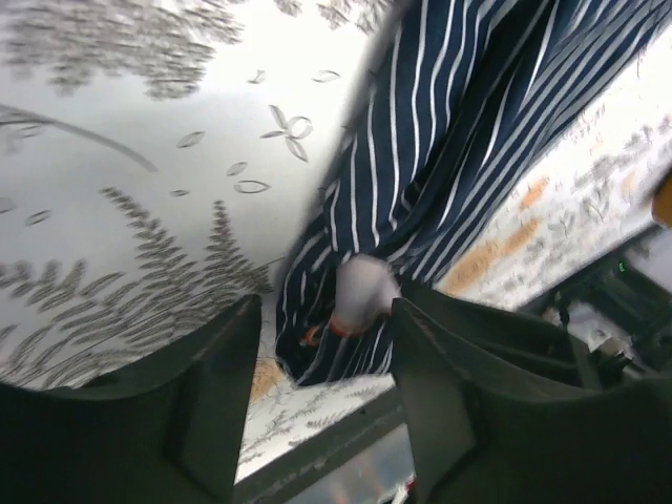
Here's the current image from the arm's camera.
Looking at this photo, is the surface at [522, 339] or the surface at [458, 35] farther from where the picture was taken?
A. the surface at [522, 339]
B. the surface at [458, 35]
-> A.
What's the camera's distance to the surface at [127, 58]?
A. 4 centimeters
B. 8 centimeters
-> B.
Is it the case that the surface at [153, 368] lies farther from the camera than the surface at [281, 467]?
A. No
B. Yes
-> A.
